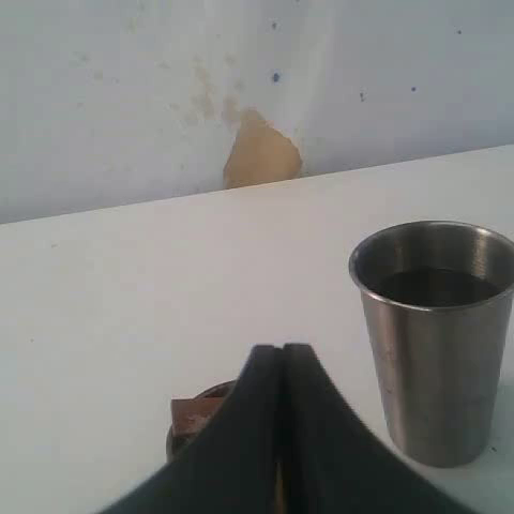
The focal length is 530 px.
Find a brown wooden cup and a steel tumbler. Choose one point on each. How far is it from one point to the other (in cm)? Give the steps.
Brown wooden cup: pixel (193, 421), depth ≈ 25.6 cm
Steel tumbler: pixel (438, 337), depth ≈ 24.5 cm
Gap in the image plane ≈ 12.3 cm
Depth gap = 25.6 - 24.5 = 1.1 cm
Total distance = √(gap in the image plane² + depth gap²) = √(12.3² + 1.1²) = 12.3 cm
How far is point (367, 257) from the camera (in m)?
0.295
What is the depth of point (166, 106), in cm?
68.9
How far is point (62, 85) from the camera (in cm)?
66.3
